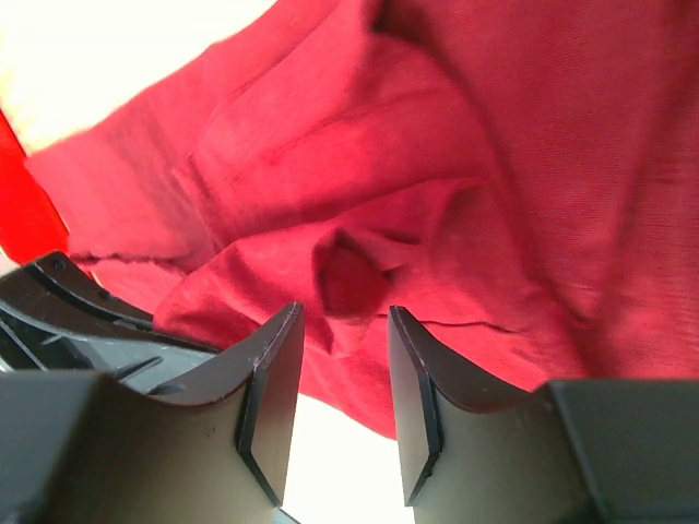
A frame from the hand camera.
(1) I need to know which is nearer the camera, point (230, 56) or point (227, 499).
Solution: Comparing point (230, 56) with point (227, 499), the nearer to the camera is point (227, 499).
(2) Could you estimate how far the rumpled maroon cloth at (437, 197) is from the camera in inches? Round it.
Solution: The scene depth at the rumpled maroon cloth at (437, 197) is 6 inches.
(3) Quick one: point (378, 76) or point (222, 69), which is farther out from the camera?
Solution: When point (222, 69) and point (378, 76) are compared by camera distance, the farther is point (222, 69).
